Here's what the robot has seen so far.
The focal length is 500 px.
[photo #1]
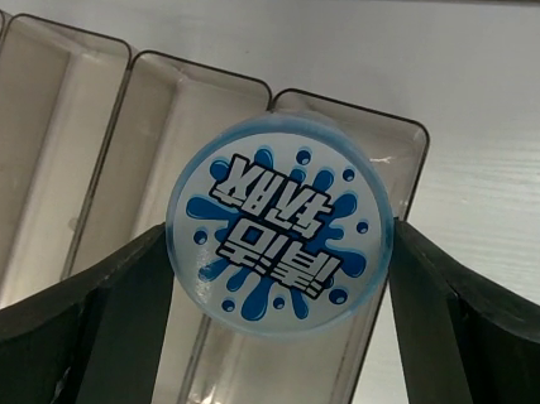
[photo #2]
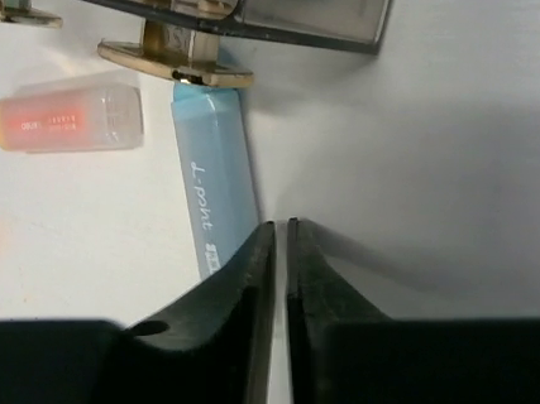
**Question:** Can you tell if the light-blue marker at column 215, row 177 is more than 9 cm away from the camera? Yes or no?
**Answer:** yes

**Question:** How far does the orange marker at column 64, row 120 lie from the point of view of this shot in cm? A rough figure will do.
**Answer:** ~19 cm

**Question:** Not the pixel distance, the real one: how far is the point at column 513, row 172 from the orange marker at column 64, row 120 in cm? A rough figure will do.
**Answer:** ~15 cm

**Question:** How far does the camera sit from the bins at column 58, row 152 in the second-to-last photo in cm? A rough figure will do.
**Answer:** ~33 cm

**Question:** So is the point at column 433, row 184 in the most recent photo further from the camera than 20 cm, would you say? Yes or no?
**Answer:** no

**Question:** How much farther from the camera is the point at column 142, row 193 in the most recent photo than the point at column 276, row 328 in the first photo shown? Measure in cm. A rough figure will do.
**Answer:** 5 cm

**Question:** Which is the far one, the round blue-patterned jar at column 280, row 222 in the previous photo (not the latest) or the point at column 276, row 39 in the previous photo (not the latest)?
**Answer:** the point at column 276, row 39 in the previous photo (not the latest)

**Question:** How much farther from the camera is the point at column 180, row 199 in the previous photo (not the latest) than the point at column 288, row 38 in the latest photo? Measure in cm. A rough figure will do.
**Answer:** 4 cm

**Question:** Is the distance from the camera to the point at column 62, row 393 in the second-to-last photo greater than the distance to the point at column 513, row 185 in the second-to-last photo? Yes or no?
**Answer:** no

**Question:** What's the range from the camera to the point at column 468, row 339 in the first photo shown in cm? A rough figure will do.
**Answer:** ~8 cm

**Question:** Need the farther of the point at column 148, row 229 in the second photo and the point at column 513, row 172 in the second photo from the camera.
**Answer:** the point at column 148, row 229 in the second photo

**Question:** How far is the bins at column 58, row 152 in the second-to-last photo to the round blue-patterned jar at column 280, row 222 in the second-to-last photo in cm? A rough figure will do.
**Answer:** ~24 cm

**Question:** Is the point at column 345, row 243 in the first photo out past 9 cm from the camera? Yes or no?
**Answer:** yes

